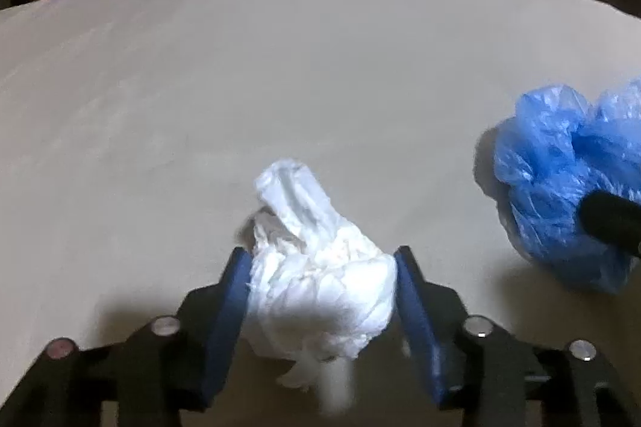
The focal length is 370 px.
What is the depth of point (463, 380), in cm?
6.3
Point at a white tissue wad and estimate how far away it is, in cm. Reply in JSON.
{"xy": [321, 284], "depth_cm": 10.2}
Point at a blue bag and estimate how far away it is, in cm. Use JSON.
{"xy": [562, 149], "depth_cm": 12.9}
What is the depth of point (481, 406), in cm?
5.2
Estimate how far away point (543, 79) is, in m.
0.21
